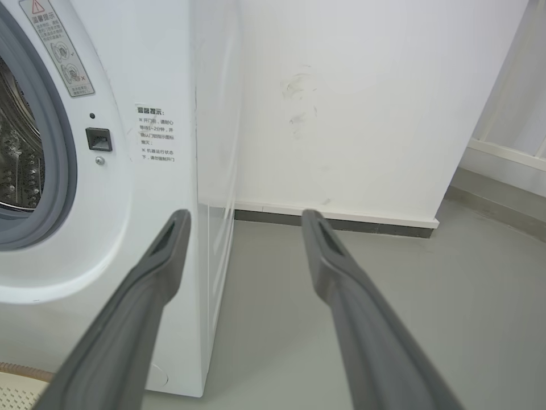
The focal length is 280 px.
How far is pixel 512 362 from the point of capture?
651 mm

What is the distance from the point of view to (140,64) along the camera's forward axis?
207 mm

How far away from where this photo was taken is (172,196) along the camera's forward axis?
26.8 cm

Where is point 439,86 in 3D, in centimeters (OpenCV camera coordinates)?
(45.4, -32.6, 80.7)

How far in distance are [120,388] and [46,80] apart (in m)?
0.289

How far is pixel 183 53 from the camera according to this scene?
205 millimetres

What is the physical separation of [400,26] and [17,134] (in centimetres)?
96.9

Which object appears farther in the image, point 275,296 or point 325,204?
point 325,204

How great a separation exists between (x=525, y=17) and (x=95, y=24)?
162.6 cm

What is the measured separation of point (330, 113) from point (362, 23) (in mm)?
230

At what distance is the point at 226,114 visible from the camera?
436mm

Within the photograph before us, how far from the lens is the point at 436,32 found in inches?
29.20

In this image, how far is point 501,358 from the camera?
2.153ft

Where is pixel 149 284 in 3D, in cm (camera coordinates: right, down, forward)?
(-3.4, 2.2, 7.6)

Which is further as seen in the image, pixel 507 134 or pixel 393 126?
pixel 507 134

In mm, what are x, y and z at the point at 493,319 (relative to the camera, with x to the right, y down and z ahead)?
(559, 290, 756)

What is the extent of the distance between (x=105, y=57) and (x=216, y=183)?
0.212m

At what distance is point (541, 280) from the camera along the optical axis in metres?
0.905

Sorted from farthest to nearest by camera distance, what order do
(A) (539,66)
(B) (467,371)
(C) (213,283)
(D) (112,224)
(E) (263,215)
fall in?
(A) (539,66) → (E) (263,215) → (B) (467,371) → (C) (213,283) → (D) (112,224)

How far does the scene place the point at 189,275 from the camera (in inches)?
12.63

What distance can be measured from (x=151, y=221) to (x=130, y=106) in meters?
0.117

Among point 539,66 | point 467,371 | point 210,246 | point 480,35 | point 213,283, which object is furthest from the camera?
point 539,66

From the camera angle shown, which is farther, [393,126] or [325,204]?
[325,204]
